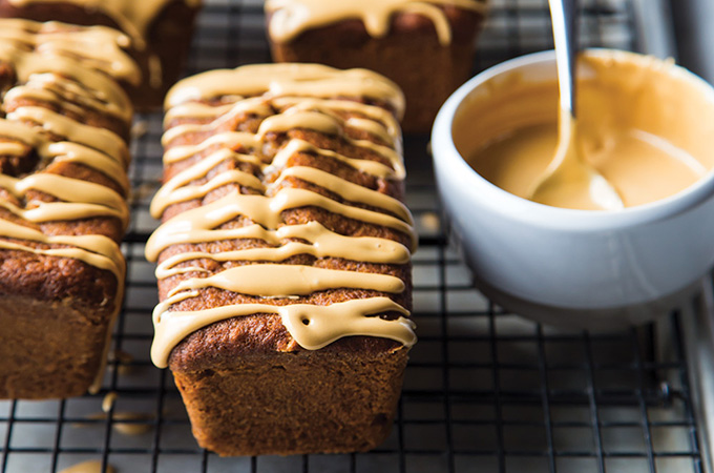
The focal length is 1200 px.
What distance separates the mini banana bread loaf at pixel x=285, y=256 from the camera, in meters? 0.347 m
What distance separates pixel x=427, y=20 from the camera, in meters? 0.439 m
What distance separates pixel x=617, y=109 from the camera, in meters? 0.411 m
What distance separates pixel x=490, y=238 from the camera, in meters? 0.374 m
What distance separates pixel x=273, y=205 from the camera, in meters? 0.358 m
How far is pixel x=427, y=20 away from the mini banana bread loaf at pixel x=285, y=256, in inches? 5.3 in
